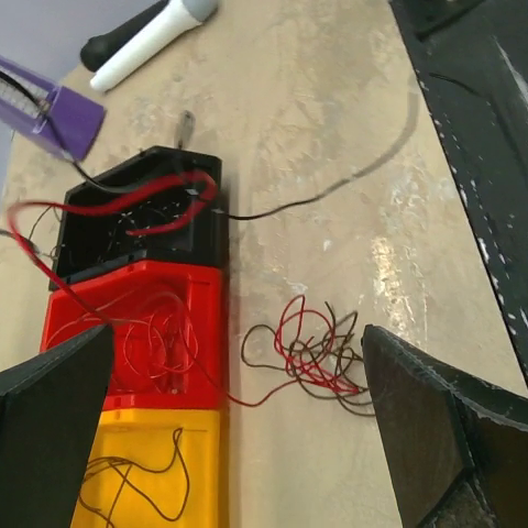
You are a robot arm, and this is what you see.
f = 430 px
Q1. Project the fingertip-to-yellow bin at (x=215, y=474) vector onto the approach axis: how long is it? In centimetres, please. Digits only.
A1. 1.9

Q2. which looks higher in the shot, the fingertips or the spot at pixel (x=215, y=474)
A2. the fingertips

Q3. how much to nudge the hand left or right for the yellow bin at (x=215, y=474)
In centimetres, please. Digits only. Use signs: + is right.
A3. -2.6

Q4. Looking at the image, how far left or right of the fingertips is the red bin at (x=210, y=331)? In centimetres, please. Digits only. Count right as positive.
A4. -3.2

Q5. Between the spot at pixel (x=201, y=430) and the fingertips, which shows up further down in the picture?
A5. the spot at pixel (x=201, y=430)

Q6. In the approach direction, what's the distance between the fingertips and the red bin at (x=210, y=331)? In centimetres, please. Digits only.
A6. 12.0

